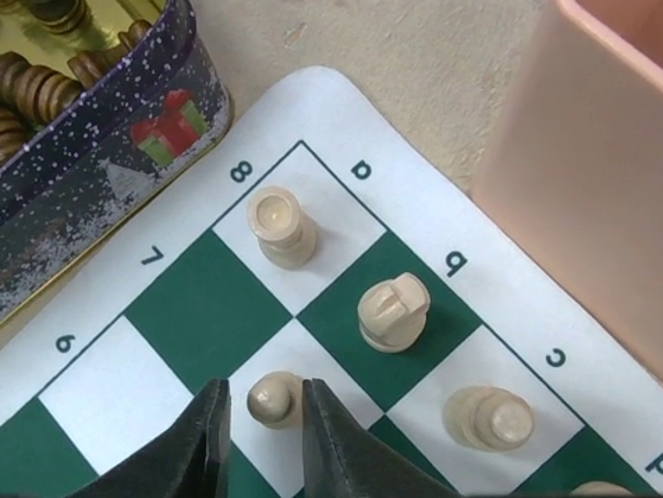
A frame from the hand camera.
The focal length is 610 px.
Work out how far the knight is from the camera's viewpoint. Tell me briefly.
About 0.132m.

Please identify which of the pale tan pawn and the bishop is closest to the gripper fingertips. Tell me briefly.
I'd say the pale tan pawn.

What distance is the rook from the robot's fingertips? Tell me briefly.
Something like 0.041m.

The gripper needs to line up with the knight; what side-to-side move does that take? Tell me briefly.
0.028m right or so.

